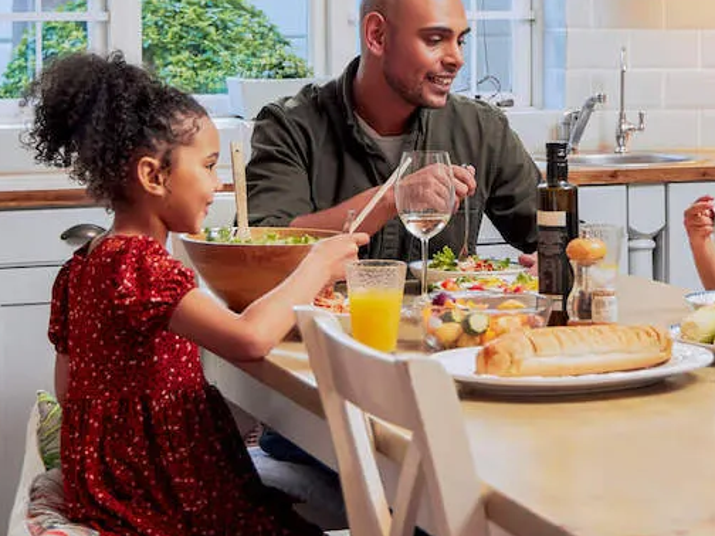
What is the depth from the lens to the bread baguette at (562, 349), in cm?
215.0
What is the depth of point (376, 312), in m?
2.326
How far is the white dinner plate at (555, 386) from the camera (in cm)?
210.5
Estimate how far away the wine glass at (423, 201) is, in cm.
256.8
